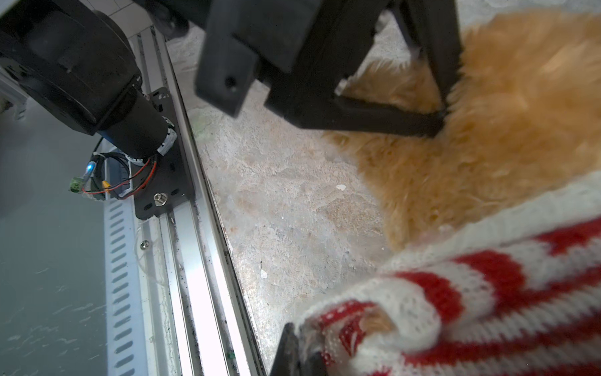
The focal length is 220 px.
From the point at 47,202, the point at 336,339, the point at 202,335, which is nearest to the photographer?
the point at 336,339

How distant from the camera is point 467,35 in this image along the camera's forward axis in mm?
93

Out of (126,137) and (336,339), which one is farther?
(126,137)

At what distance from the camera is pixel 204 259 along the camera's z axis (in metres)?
0.23

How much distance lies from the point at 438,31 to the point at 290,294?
186mm

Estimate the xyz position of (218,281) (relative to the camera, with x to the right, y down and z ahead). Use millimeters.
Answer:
(-79, 85, 210)

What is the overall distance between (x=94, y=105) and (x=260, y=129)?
0.519 ft

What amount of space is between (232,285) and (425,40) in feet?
0.72

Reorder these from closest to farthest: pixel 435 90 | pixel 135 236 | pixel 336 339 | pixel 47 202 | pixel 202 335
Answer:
pixel 336 339
pixel 435 90
pixel 202 335
pixel 135 236
pixel 47 202

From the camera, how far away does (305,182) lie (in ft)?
0.79

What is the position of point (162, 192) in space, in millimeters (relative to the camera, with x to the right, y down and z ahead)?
(-161, 5, 259)

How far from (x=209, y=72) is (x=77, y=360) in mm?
298

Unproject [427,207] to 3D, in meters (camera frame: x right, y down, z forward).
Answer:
(0.062, 0.010, 0.112)

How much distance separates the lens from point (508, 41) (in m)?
0.09

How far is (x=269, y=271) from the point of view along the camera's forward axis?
0.21m

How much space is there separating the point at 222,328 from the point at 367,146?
0.627ft

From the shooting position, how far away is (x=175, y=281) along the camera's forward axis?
0.715ft

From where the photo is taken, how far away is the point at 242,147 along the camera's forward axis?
0.28 metres

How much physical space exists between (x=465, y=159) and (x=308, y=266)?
0.14 m

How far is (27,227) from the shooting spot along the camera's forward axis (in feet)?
0.95

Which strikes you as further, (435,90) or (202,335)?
(202,335)

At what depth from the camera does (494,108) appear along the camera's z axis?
9.3 cm

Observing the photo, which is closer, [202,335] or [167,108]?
[202,335]
